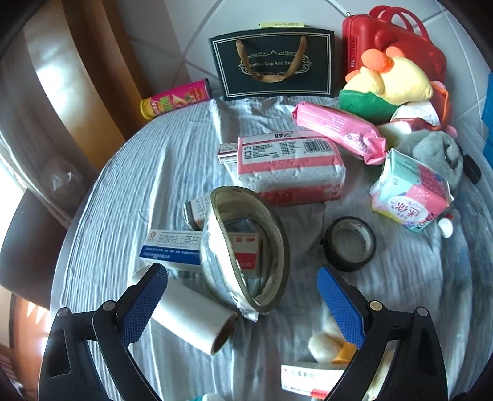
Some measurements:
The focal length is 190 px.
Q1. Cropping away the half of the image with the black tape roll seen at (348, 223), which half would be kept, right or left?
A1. left

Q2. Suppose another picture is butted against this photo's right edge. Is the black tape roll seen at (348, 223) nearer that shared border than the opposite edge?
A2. yes

